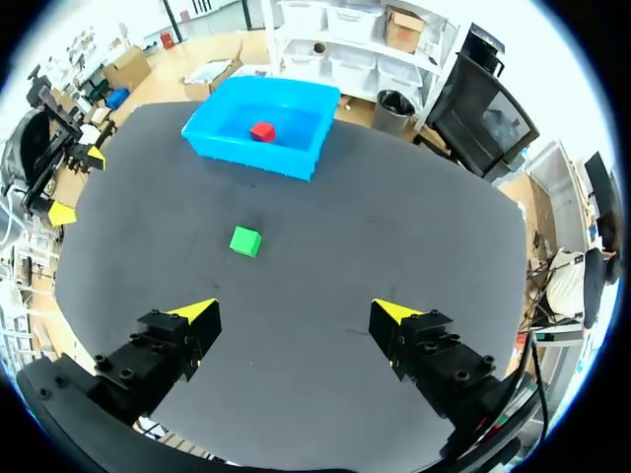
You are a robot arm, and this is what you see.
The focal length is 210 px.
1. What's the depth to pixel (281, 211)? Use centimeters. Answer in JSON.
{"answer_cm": 30}
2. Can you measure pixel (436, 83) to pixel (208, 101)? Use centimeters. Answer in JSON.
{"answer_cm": 143}
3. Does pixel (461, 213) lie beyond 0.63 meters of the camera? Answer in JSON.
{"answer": false}
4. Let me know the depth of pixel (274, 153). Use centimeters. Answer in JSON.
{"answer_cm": 26}
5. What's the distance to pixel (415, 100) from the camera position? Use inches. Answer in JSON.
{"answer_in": 43}
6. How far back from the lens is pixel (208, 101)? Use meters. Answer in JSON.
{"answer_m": 0.29}
